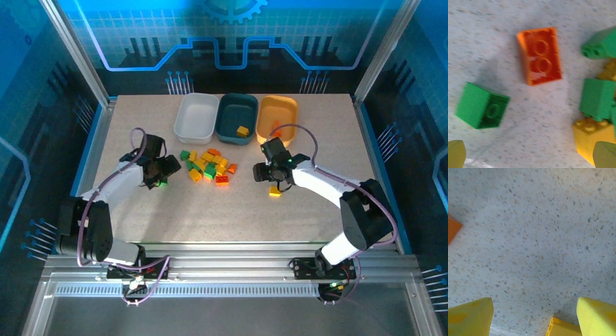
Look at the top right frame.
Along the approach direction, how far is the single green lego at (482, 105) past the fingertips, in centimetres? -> 3.2 cm
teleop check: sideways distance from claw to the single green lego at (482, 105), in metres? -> 0.036 m left
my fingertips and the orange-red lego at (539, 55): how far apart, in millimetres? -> 81 mm
